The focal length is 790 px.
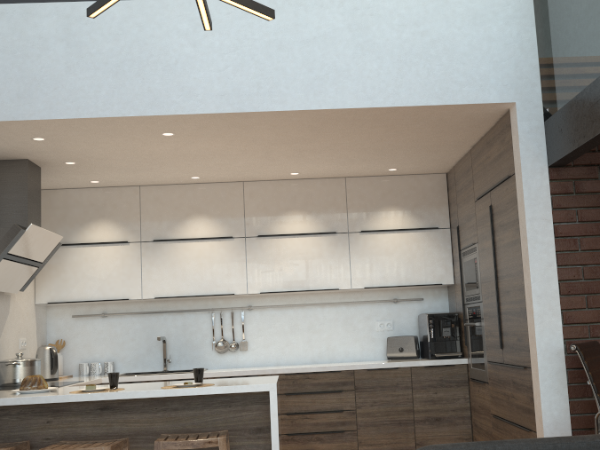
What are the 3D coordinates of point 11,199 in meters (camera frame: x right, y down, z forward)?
(-1.97, -0.18, 5.45)

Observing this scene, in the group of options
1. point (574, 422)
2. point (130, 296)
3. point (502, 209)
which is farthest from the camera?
point (130, 296)

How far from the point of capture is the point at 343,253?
6.55 meters

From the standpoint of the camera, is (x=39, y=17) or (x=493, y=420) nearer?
(x=39, y=17)

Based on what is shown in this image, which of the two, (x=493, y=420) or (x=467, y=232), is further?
(x=467, y=232)

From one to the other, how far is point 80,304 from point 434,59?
3817 millimetres

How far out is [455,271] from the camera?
647cm

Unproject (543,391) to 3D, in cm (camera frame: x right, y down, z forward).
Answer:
(137, 94, 437)

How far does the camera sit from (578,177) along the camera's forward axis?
4.53 metres

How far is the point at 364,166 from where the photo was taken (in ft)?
20.5

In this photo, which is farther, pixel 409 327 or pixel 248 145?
pixel 409 327

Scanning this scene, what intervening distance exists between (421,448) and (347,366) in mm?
3071

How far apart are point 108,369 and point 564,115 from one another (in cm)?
426

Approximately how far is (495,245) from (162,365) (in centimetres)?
310

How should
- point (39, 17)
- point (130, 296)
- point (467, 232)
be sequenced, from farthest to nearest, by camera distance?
point (130, 296), point (467, 232), point (39, 17)

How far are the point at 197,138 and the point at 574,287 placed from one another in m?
2.51

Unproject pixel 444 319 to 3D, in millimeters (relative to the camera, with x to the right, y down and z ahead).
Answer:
(1170, 763, 6344)

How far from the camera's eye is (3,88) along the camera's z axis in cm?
457

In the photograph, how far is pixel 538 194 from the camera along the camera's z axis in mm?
4517

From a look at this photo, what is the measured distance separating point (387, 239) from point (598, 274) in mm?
2332

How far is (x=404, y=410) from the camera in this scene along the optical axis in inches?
241

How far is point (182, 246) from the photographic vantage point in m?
6.55

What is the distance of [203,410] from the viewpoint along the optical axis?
4.55m
